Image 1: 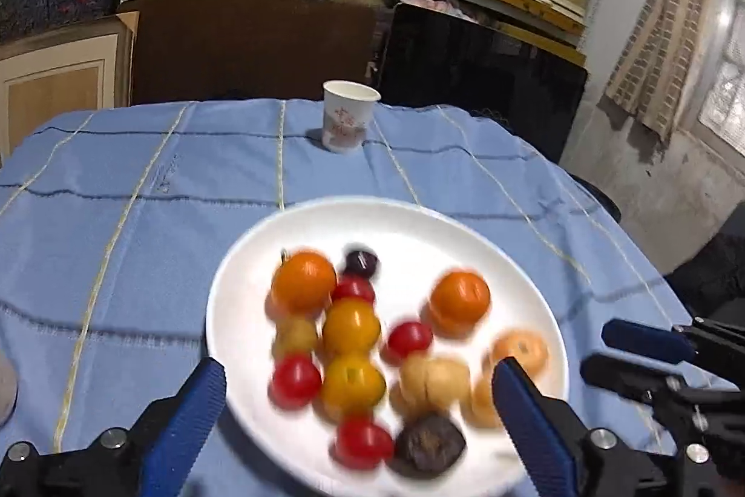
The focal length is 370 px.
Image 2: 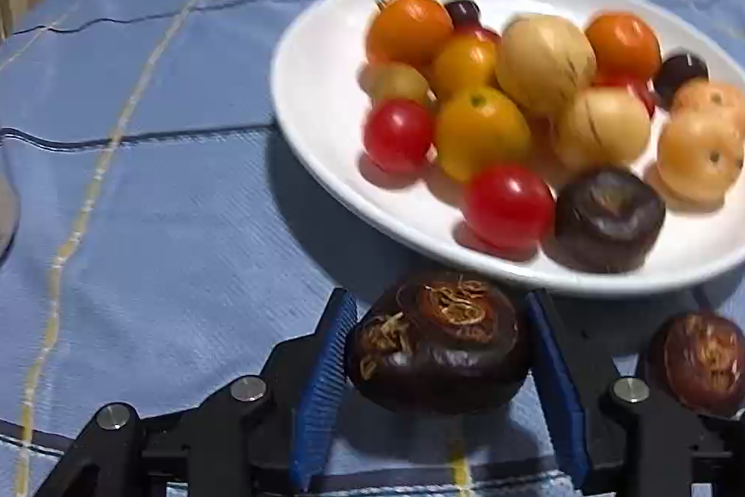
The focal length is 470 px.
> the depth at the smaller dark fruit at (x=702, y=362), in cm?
12.2
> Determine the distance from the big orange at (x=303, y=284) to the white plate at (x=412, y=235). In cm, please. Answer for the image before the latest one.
13.6
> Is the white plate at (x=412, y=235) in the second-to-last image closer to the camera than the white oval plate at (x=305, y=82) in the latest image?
nope
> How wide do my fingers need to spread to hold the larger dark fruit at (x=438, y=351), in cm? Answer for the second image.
4.3
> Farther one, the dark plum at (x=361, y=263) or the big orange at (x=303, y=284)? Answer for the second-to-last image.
dark plum
